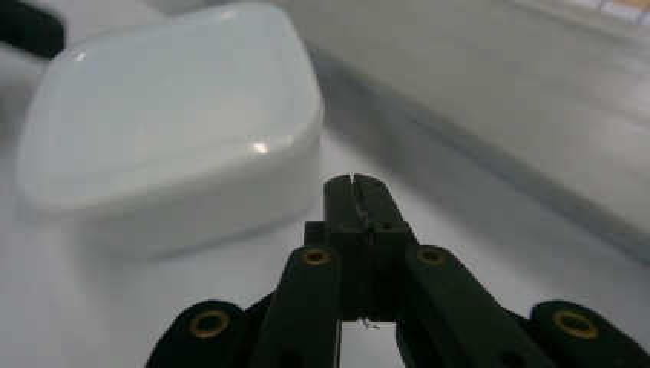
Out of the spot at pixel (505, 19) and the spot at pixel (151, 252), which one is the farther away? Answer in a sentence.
The spot at pixel (505, 19) is more distant.
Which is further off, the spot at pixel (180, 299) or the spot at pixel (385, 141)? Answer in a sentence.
The farther one is the spot at pixel (385, 141).
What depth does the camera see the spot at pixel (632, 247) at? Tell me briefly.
Estimated at 15.4 centimetres.
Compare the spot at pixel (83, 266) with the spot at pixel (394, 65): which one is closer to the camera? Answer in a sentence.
That's the spot at pixel (83, 266).
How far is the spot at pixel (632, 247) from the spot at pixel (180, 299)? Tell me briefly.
Somewhere around 21.5 centimetres.
